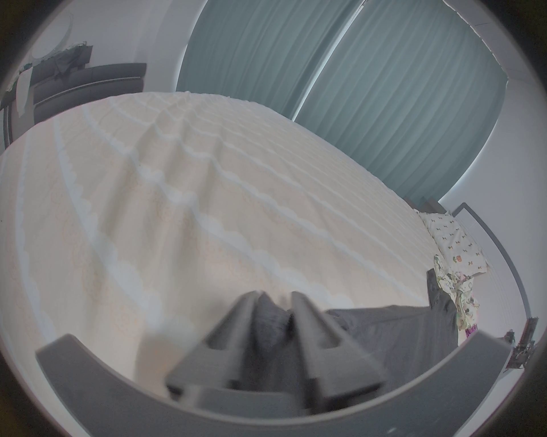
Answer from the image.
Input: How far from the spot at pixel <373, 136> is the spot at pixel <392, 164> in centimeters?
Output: about 33.5 cm
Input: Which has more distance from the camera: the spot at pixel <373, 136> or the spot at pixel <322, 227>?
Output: the spot at pixel <373, 136>
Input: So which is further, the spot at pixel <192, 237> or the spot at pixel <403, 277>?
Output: the spot at pixel <403, 277>
